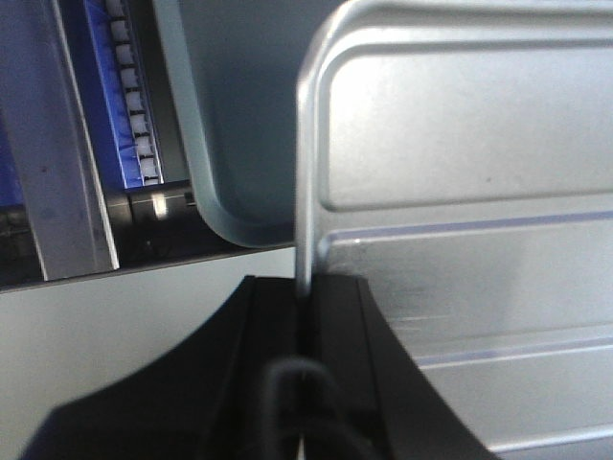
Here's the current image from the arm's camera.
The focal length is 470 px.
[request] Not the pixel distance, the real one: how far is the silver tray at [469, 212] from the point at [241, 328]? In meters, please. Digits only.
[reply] 0.079
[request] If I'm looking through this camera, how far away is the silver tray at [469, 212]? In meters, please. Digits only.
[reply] 0.136
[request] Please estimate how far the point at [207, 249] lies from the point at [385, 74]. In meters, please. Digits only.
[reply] 0.197
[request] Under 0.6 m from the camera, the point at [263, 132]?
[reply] yep
